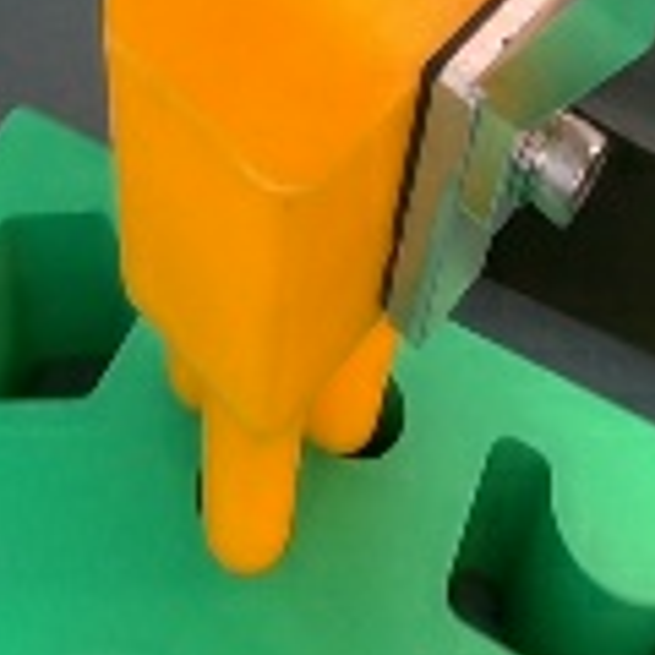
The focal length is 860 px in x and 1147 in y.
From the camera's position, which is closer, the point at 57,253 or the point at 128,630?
the point at 128,630

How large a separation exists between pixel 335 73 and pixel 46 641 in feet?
0.374

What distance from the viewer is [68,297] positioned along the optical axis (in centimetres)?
25.1

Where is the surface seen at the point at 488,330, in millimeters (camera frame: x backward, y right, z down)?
(-286, 51, 1)

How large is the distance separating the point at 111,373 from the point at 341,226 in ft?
0.358

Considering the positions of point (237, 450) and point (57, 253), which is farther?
point (57, 253)

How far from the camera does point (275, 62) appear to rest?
0.111 meters

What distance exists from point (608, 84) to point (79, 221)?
0.662 feet

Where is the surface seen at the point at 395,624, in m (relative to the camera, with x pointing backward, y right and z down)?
(-0.182, 0.014, 0.046)

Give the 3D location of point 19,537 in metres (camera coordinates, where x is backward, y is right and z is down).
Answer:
(-0.184, -0.069, 0.035)

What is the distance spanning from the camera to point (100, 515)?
18.9cm

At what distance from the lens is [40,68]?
0.339m

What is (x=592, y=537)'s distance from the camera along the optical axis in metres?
0.195

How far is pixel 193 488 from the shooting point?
0.194m

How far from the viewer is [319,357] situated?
0.430ft

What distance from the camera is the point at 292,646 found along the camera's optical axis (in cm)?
17.8

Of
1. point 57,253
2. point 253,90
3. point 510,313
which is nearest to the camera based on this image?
point 253,90

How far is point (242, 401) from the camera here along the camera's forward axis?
0.130 meters

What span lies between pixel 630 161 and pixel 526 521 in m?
0.087

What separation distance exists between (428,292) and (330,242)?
2.3 cm

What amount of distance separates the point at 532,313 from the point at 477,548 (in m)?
0.080

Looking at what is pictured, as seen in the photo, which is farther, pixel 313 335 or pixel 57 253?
pixel 57 253

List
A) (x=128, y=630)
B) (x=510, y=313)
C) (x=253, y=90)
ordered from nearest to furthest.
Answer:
(x=253, y=90)
(x=128, y=630)
(x=510, y=313)
